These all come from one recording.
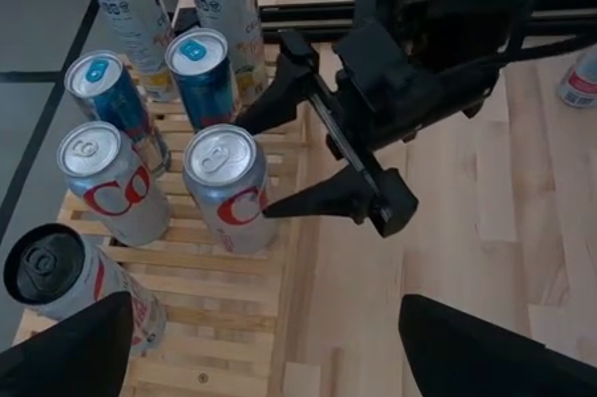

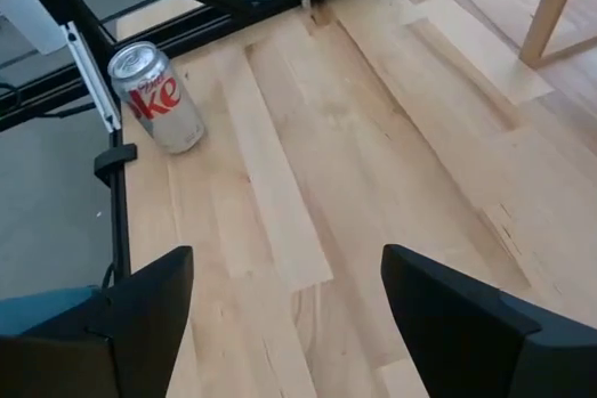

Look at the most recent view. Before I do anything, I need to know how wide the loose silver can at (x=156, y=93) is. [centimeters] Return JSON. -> {"estimate_cm": 6.1}
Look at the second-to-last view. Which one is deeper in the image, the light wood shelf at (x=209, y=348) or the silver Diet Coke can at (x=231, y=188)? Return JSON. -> {"estimate": "light wood shelf"}
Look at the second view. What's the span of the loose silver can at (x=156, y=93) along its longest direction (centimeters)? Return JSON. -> {"estimate_cm": 12.8}
